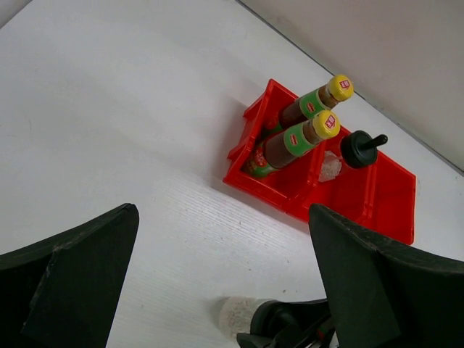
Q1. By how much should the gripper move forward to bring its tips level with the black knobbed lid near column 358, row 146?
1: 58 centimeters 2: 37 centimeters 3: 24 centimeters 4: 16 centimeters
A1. 3

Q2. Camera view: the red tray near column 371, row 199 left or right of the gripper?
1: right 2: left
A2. 1

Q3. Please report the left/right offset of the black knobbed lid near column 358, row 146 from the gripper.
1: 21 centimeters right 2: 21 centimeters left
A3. 1

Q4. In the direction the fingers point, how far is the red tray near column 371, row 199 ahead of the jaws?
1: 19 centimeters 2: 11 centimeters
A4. 1

